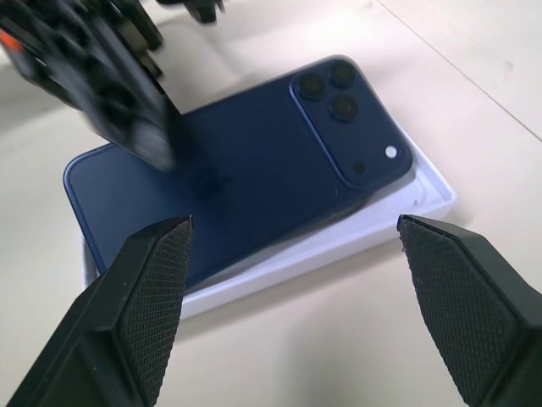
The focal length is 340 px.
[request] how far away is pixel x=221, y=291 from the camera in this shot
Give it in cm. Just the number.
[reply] 14.4
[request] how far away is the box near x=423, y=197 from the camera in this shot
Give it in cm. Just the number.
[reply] 17.3
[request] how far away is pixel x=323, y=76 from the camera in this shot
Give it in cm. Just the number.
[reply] 17.8
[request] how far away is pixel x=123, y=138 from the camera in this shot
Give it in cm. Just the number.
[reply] 11.5
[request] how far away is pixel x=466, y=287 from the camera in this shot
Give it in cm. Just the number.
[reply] 6.9
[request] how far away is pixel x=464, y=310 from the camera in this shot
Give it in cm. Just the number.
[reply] 6.9
